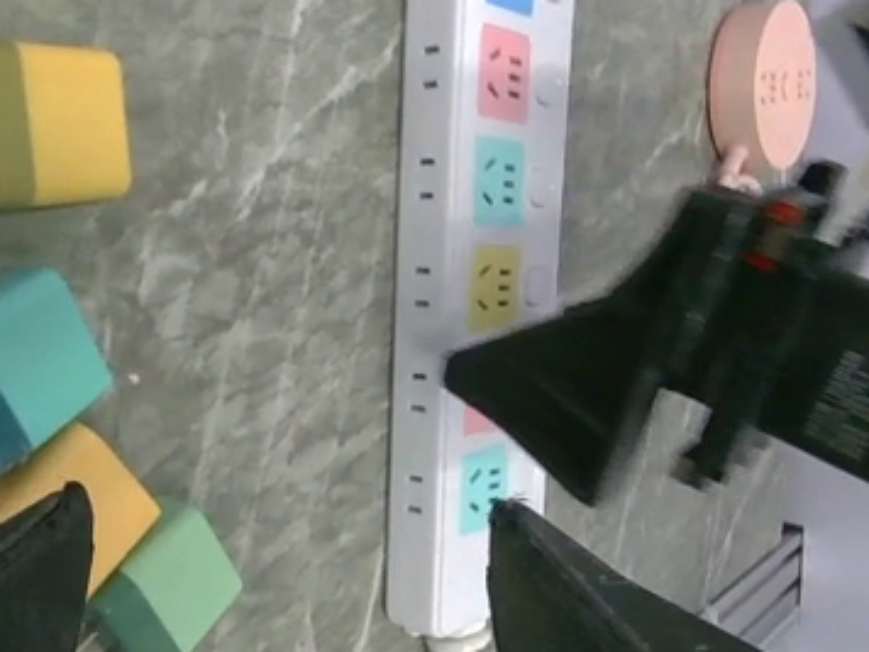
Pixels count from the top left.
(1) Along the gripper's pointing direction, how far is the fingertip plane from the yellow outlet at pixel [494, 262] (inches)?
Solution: 8.2 in from the fingertips.
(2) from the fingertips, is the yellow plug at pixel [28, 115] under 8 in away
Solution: Yes.
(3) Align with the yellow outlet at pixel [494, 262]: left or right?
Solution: Right.
